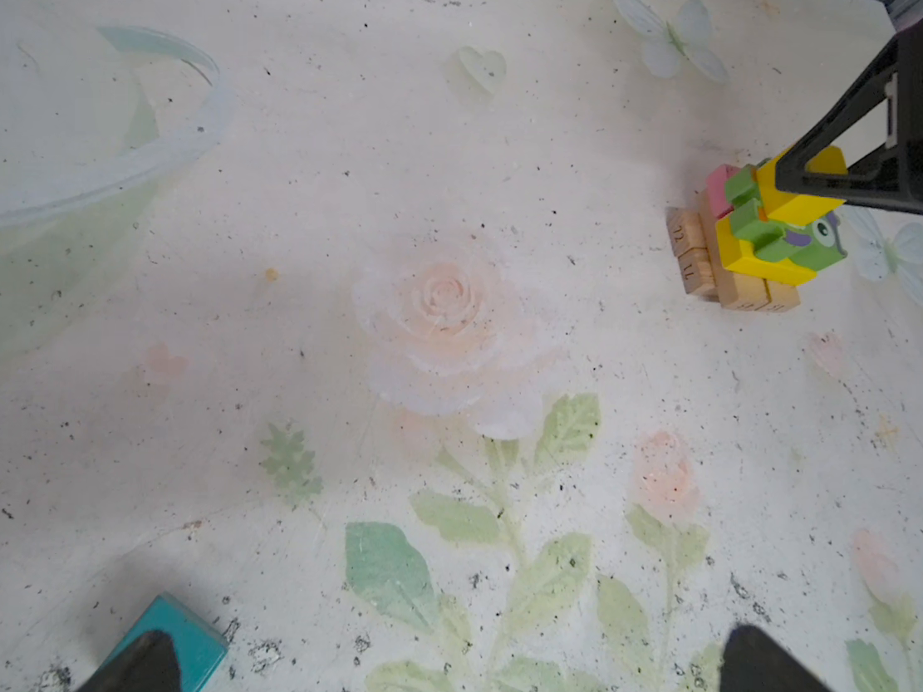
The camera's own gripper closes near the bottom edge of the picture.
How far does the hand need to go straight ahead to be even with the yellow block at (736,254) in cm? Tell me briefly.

I'd say 25.2cm.

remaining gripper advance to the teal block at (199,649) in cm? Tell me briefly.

I'd say 6.3cm.

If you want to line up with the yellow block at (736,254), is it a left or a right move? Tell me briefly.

That's right.

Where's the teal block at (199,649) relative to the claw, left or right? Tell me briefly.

Looks like left.

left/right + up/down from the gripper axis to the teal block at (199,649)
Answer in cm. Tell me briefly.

It's 8.2cm left and 7.9cm down.

